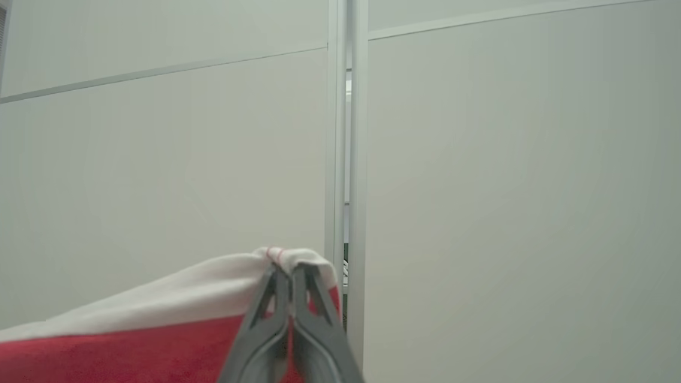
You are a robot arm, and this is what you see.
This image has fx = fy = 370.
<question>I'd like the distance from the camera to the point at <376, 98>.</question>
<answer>Somewhere near 30.3 inches.</answer>
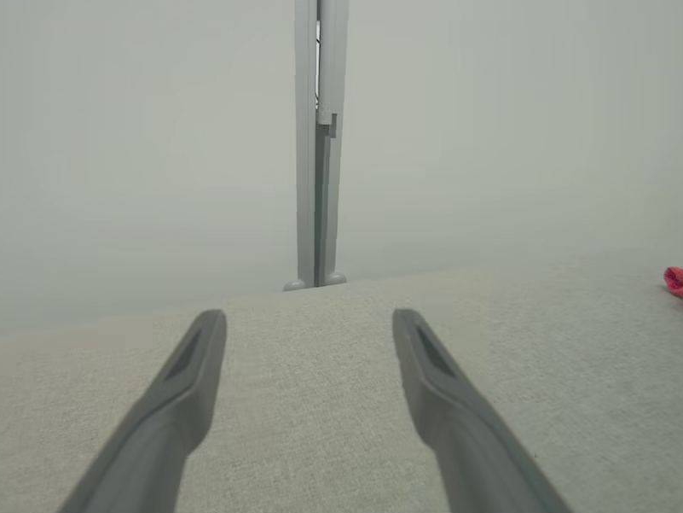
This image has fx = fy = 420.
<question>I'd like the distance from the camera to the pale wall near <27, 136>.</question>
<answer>Somewhere near 19.5 inches.</answer>
